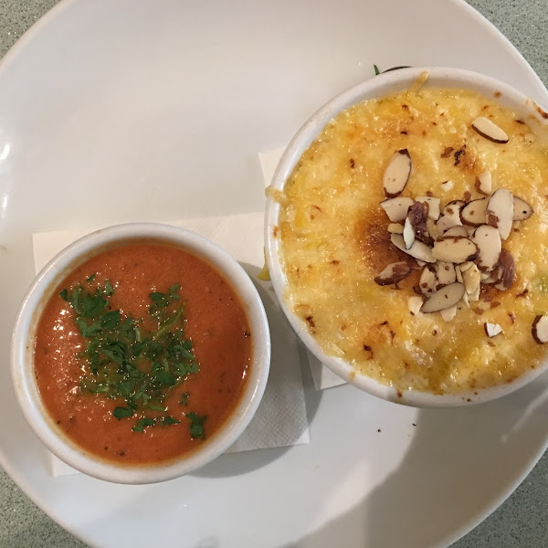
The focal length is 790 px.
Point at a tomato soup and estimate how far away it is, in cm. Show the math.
Pixel: (142, 353)
Endpoints: (92, 452), (193, 255)
Apparent size = √((193 − 92)² + (452 − 255)²) = 221 px
True size ≈ 8.0 cm
Depth = focal length × true size / apparent size = 790 × 8.0 / 221 = 28.6 cm
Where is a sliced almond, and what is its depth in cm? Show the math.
Pixel: (500, 212)
Endpoints: (500, 188), (501, 238)
Apparent size = √((501 − 500)² + (238 − 188)²) = 50 px
True size ≈ 1.8 cm
Depth = focal length × true size / apparent size = 790 × 1.8 / 50 = 28.4 cm
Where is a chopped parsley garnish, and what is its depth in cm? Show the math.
Pixel: (136, 354)
Endpoints: (87, 279), (202, 438)
Apparent size = √((202 − 87)² + (438 − 279)²) = 196 px
True size ≈ 7.0 cm
Depth = focal length × true size / apparent size = 790 × 7.0 / 196 = 28.2 cm
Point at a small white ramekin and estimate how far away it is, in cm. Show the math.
Pixel: (29, 334)
Endpoints: (24, 415), (254, 287)
Apparent size = √((254 − 24)² + (415 − 287)²) = 263 px
True size ≈ 9.4 cm
Depth = focal length × true size / apparent size = 790 × 9.4 / 263 = 28.2 cm
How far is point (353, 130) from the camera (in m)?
0.289
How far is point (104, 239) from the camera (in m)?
0.284
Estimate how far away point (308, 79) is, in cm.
33.2
